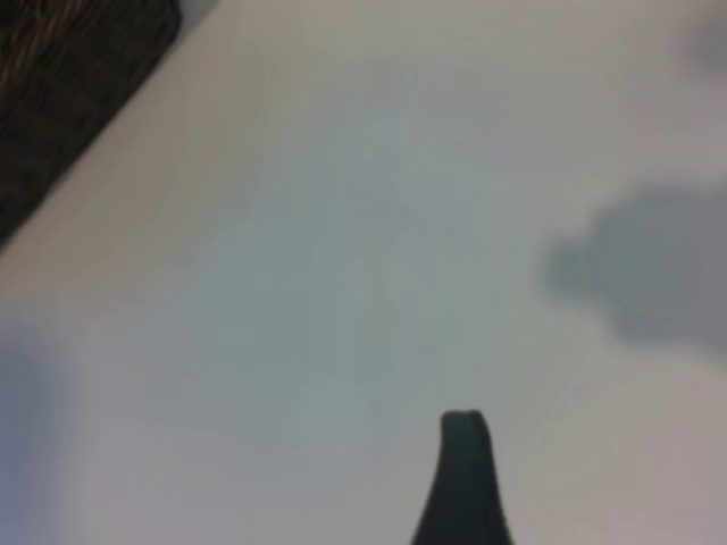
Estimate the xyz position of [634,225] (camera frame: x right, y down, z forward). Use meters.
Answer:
(0.136, -0.018, 0.299)

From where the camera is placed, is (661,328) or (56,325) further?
(56,325)

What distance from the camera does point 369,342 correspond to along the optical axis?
0.32 metres

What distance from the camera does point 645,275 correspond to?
29.0 centimetres

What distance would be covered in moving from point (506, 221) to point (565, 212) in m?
0.03

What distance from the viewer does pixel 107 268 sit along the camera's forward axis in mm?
390

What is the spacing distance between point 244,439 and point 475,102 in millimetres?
235

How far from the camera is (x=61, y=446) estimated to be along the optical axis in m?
0.36

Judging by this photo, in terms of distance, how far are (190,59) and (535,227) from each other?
275 mm

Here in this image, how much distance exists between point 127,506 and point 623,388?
274 millimetres

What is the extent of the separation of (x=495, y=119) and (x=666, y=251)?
0.12m

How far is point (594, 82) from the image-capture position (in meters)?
0.33

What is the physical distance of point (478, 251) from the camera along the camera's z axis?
31.9 cm

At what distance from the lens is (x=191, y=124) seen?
40.5 cm

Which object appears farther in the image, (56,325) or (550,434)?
(56,325)

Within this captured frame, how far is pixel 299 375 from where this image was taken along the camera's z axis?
12.89 inches

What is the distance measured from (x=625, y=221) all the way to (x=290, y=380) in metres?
0.20

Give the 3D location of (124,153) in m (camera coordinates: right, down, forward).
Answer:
(-0.172, -0.075, 0.415)

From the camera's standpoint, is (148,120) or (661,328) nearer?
(661,328)

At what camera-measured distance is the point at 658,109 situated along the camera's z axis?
1.027 feet

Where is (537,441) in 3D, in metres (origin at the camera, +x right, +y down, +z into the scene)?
(0.082, 0.087, 0.282)
